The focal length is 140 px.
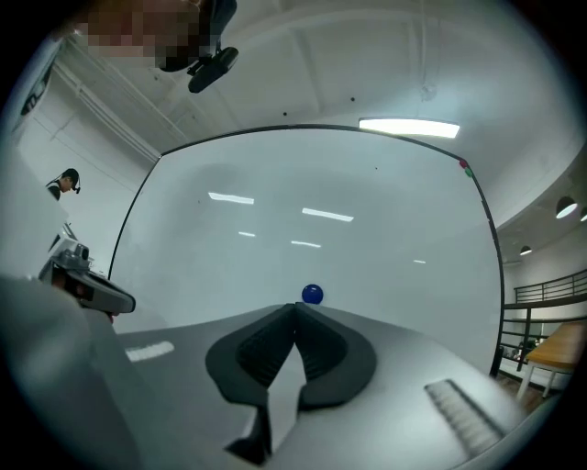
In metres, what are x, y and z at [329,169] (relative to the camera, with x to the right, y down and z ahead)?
(0.072, -0.129, 0.262)

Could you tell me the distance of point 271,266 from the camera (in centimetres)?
21.0

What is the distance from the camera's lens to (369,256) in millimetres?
197

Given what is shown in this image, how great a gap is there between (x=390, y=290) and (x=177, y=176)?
579mm

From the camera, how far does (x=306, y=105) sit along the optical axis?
162.4 centimetres

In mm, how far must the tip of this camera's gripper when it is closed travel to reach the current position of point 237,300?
134

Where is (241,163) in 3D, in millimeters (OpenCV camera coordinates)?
(-125, -165, 299)

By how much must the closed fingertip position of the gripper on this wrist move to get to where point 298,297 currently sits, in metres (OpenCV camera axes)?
(0.013, 0.041, 0.083)

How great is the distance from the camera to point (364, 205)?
8.95 inches

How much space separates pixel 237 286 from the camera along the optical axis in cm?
20.4

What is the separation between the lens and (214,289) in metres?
0.21

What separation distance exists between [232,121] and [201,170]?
8.554 ft

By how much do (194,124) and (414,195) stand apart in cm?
348.2

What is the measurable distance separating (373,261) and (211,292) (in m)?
0.27

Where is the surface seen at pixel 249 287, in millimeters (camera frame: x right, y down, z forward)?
(-70, 85, 202)

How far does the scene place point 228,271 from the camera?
215 millimetres

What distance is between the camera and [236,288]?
20.4 cm

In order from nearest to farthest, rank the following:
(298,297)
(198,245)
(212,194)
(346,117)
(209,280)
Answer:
1. (298,297)
2. (209,280)
3. (198,245)
4. (212,194)
5. (346,117)

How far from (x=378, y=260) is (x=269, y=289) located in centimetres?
17.3

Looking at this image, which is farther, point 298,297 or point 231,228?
point 231,228

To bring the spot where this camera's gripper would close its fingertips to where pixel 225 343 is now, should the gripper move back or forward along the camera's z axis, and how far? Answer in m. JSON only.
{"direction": "back", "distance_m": 0.055}

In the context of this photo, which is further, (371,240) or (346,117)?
(346,117)

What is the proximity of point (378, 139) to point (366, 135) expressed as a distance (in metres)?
0.03

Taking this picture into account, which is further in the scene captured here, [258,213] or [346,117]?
[346,117]

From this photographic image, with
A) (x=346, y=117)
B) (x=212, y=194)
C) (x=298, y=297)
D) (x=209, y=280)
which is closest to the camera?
(x=298, y=297)

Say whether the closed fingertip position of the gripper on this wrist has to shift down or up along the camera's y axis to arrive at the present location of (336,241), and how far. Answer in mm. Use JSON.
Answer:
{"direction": "up", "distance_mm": 39}

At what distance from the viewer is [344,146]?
11.08 inches
